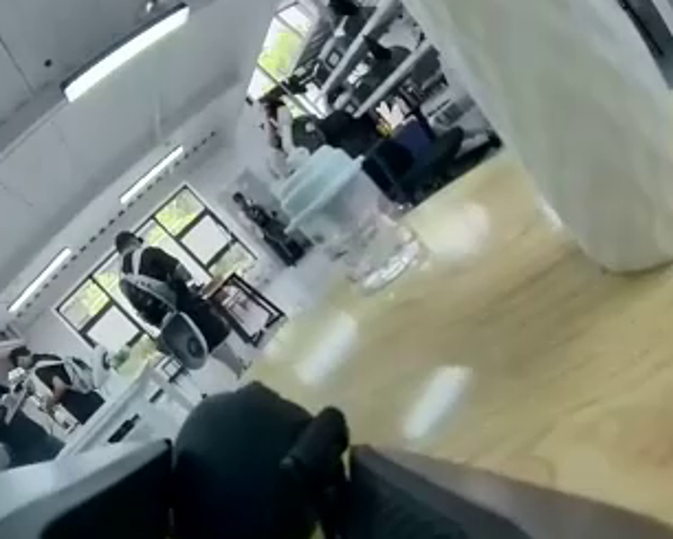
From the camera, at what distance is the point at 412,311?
27.2 cm

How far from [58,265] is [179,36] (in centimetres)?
338.8

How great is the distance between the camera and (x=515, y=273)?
0.209 m

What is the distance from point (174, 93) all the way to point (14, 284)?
335.9cm

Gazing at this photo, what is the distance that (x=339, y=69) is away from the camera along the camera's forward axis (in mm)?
3061

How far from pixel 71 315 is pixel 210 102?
152.90 inches

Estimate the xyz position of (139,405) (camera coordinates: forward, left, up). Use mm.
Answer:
(957, 664, -479)

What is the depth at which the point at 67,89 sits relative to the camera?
1.663 meters

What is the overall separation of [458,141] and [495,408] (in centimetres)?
218.5

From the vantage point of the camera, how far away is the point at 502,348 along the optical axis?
169 millimetres

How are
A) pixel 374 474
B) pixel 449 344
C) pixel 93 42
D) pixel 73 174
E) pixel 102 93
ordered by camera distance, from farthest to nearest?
pixel 73 174, pixel 102 93, pixel 93 42, pixel 449 344, pixel 374 474

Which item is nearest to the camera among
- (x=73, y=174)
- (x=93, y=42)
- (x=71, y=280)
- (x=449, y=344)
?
(x=449, y=344)

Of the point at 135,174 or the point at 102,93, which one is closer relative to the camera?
the point at 102,93

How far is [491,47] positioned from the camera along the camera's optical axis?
111 millimetres

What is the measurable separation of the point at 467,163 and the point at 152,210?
4.292 metres

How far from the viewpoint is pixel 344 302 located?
41.2cm

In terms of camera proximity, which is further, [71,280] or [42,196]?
[71,280]

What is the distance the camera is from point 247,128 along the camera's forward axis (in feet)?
17.265

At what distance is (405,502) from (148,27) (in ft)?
9.860

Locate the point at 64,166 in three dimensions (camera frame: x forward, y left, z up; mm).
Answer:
(2770, 2893, 1195)

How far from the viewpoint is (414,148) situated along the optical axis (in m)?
2.441

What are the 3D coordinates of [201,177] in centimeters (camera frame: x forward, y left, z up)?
(490.1, 211.2, 151.3)

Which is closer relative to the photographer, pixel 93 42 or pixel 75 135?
pixel 93 42
